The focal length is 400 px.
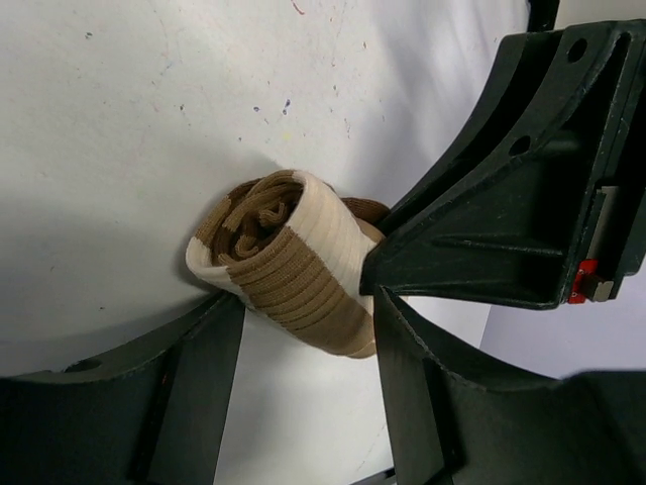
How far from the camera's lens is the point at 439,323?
360 millimetres

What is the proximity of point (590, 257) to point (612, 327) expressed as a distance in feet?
1.381

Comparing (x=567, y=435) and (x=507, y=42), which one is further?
(x=507, y=42)

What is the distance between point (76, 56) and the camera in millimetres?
95

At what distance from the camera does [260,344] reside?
6.67 inches

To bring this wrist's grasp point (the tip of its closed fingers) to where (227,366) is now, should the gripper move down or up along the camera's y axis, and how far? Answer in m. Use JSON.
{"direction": "down", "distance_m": 0.022}

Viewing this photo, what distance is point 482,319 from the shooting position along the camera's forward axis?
1.666 feet

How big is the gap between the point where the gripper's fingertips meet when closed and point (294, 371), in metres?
0.062

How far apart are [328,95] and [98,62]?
0.098 metres

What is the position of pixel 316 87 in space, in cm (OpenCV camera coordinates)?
(-0.2, -6.6, 16.6)

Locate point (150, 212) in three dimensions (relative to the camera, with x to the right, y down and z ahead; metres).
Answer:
(-0.051, -0.010, 0.118)

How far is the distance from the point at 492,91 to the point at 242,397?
0.545 feet

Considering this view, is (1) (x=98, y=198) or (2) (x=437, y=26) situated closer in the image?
(1) (x=98, y=198)

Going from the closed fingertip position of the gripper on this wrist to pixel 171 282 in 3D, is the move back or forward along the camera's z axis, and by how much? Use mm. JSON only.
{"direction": "back", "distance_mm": 21}

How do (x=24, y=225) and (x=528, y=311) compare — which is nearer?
(x=24, y=225)

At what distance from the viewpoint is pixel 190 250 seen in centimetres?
12.7

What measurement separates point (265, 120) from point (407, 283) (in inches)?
3.30

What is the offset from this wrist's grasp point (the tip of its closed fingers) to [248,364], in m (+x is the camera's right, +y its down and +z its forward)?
(-0.025, 0.032, 0.016)

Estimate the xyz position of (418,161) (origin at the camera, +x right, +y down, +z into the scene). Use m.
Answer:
(0.063, -0.055, 0.258)

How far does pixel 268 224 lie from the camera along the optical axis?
0.430ft

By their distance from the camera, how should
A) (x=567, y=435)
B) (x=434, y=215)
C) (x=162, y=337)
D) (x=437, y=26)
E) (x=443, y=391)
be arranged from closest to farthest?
(x=567, y=435) → (x=443, y=391) → (x=162, y=337) → (x=434, y=215) → (x=437, y=26)

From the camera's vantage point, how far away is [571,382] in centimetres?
3.6

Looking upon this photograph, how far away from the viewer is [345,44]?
176 millimetres

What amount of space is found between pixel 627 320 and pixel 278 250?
20.57 inches

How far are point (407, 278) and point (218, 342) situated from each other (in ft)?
0.258

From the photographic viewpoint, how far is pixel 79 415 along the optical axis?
52 mm

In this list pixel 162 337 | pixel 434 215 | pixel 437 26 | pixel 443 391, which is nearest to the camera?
pixel 443 391
